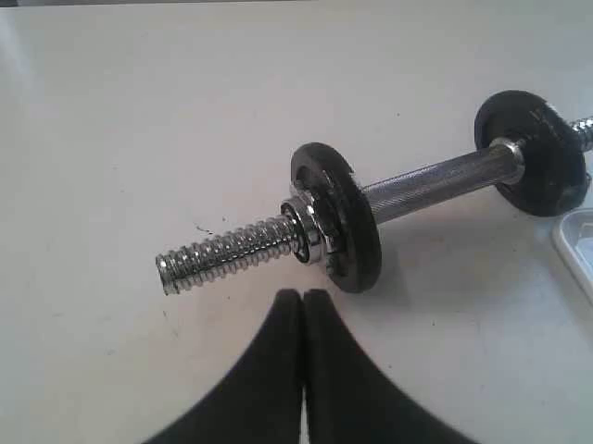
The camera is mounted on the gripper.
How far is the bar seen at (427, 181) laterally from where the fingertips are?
right 3 inches

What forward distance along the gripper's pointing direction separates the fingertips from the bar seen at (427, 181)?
around 5 inches

